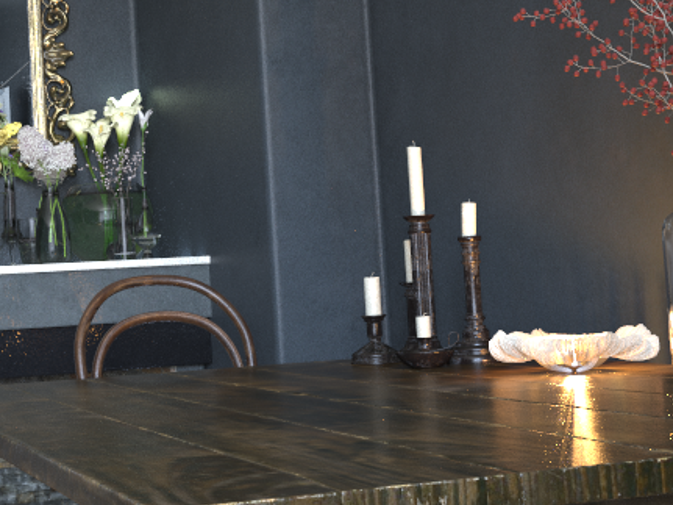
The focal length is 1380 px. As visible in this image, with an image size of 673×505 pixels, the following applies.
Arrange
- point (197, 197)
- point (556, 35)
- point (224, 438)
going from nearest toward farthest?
point (224, 438) → point (556, 35) → point (197, 197)

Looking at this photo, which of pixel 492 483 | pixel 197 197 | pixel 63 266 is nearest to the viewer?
pixel 492 483

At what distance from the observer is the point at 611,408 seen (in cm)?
166

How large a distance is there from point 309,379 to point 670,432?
1.01 meters

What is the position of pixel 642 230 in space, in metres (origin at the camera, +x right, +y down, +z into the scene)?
(0.54, -0.04, 2.57)

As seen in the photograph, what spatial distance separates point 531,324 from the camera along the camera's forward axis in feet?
9.61

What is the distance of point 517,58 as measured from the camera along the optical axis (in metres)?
2.92

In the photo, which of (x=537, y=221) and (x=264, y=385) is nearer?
(x=264, y=385)

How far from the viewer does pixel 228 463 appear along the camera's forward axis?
1307mm

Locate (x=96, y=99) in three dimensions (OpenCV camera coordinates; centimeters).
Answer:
(-77, -49, 438)

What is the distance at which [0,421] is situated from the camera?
72.2 inches

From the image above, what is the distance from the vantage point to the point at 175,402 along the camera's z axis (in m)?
2.01

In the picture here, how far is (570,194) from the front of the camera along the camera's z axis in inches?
109

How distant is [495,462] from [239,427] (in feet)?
1.49

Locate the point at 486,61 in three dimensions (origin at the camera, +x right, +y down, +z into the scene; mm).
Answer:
(320, -411, 3038)

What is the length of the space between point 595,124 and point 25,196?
2160 mm

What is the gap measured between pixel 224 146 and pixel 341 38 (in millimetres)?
448

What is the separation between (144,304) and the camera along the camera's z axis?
3.80 meters

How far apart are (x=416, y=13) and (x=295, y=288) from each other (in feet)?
2.39

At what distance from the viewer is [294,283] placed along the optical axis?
11.3 ft

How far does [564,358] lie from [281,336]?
1.38 m

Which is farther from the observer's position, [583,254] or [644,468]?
[583,254]

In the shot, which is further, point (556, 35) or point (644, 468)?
point (556, 35)
